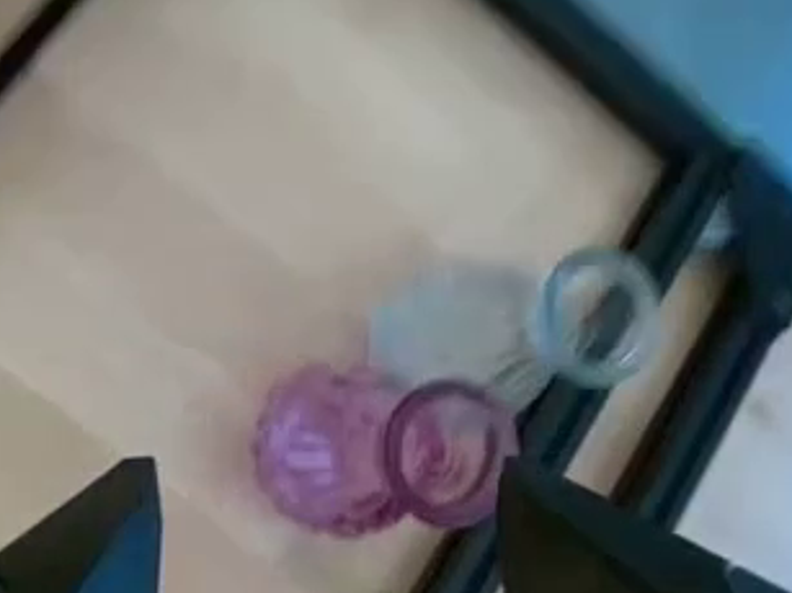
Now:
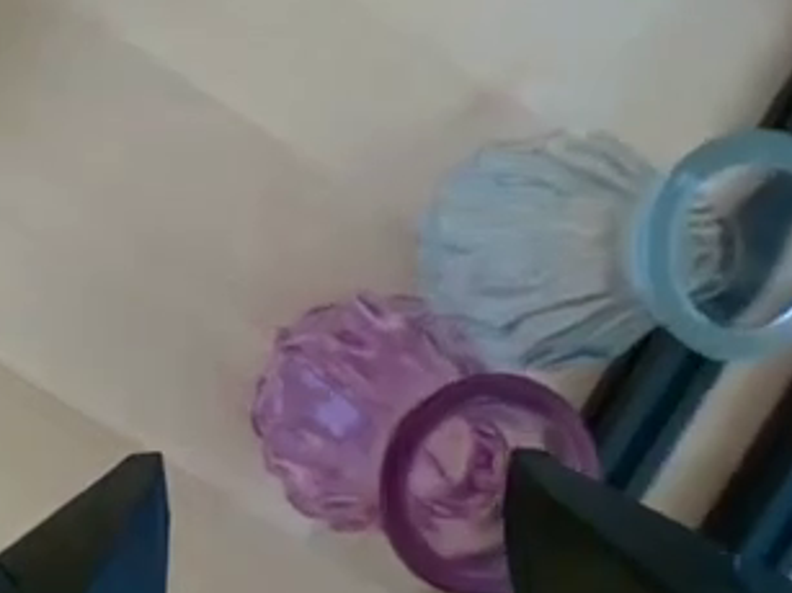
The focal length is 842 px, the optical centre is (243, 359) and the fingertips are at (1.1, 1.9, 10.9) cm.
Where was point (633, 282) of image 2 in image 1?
[533, 341]
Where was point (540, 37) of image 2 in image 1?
[451, 198]
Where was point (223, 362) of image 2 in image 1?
[218, 409]
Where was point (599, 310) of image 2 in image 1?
[511, 365]
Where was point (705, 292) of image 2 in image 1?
[582, 346]
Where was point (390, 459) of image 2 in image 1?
[387, 435]
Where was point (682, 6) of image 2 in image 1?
[545, 188]
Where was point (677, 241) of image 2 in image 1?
[561, 311]
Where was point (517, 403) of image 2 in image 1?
[469, 400]
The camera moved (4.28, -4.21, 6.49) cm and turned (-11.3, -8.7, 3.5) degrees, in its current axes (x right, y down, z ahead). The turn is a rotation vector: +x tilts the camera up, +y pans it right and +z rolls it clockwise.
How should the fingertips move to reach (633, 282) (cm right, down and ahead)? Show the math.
Same point in image 1: (533, 341)
Lens distortion: small
Without the rotation = (533, 341) rotated by (11.3, 8.7, -3.5) degrees = (689, 141)
Shift in y = 141 - 282 = -141 px
Pixels from centre = 141 - 359 = -218 px
Depth = (focal length * move down - pixels from centre * move ahead) / shift = (842 * (-4.21) - (-218) * 6.49) / (-141) = (-3544.82 - (-1414.82)) / (-141) = -2130 / (-141) = 15.1 cm
Right of the camera = (x - centre x) * depth / focal length = (633 - 243) * 15.1 / 842 = 7.0 cm
Down from the camera = (y - centre y) * depth / focal length = (282 - 359) * 15.1 / 842 = -1.4 cm
From the fingertips = (right, down, depth) - fingertips = (7.0, -1.4, 15.1) - (1.1, 1.9, 10.9) = (5.9, -3.3, 4.2) cm
Would the fingertips close on that exact spot? no
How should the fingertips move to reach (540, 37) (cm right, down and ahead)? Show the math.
Same point in image 1: (451, 198)
Lens distortion: small
Without the rotation = (451, 198) rotated by (11.3, 8.7, -3.5) degrees = (595, -16)
Shift in x = 595 - 540 = 55 px
Pixels from centre = 595 - 243 = 352 px
Depth = (focal length * move right - pixels from centre * move ahead) / shift = (842 * 4.28 - 352 * 6.49) / 55 = (3603.76 - 2284.48) / 55 = 1319.28 / 55 = 24.0 cm
Right of the camera = (x - centre x) * depth / focal length = (540 - 243) * 24.0 / 842 = 8.5 cm
Down from the camera = (y - centre y) * depth / focal length = (37 - 359) * 24.0 / 842 = -9.2 cm
From the fingertips = (right, down, depth) - fingertips = (8.5, -9.2, 24.0) - (1.1, 1.9, 10.9) = (7.4, -11.1, 13.1) cm
Would the fingertips close on that exact spot? no
